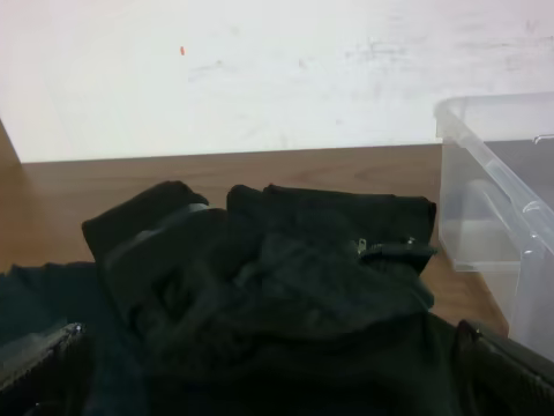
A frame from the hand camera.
Relative to the end effector, the container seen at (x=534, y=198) falls on the right.
For the fingertips to be even with the container, the arm must advance 4.0 in.
